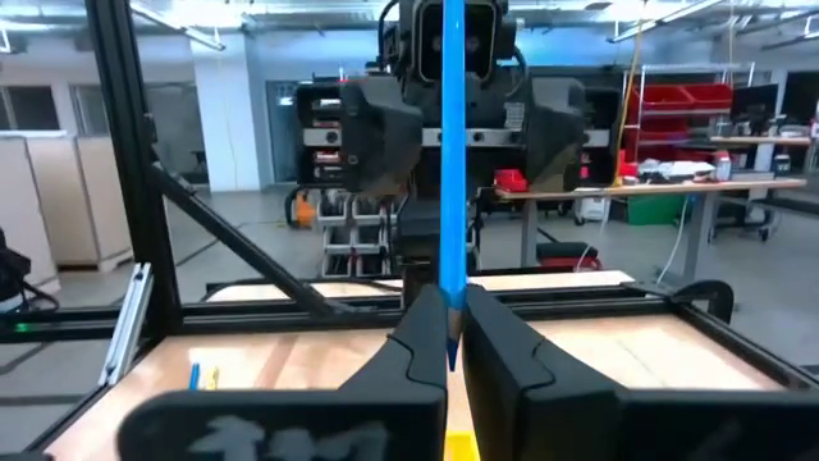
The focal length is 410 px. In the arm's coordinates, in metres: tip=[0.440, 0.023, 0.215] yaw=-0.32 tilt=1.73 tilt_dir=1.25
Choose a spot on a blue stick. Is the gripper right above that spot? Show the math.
Blue stick: pixel (453, 104)
Where the gripper would land: (451, 302)
Error right in the image ≈ 0.003 m
Error up in the image ≈ 0.015 m
Image right, in the arm's axes = (cos(yaw), sin(yaw)) = (cos(-0.32), sin(-0.32)) = (0.949, -0.315)
Image up, in the arm's axes = (-sin(yaw), cos(yaw)) = (0.315, 0.949)
Move = error right × image right + error up × image up = 0.003 × (0.949, -0.315) + 0.015 × (0.315, 0.949) = (0.008, 0.013) m
Target = tip + move = (0.440, 0.023) + (0.008, 0.013) = (0.448, 0.036) m
Distance to move = √(0.008² + 0.013²) = 0.015 m
Lined up (within 0.02 m)? 0.015 < 0.02, so yes
